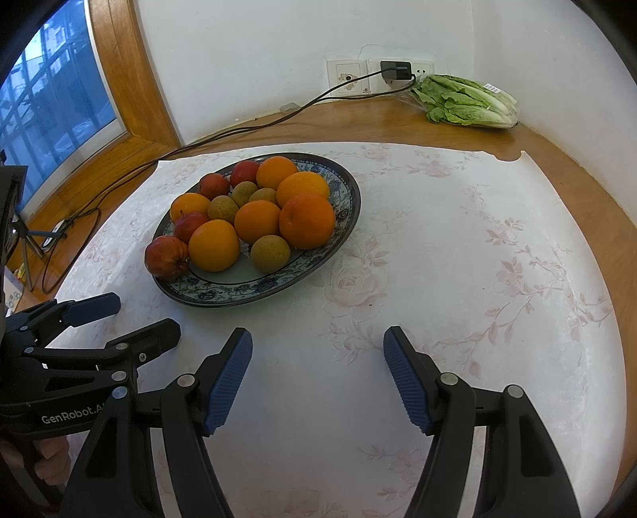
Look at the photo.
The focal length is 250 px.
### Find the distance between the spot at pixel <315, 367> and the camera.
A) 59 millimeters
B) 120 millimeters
B

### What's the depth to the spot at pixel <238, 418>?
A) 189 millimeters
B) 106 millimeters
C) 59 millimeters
B

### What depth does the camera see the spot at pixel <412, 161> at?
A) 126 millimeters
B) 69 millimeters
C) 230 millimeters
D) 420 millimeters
C

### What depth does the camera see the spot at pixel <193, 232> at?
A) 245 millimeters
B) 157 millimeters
B

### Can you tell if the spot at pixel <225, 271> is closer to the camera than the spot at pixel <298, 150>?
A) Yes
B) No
A

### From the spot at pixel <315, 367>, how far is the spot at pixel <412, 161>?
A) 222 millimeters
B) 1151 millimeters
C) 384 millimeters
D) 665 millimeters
A

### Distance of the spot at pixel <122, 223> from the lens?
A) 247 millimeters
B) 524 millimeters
A

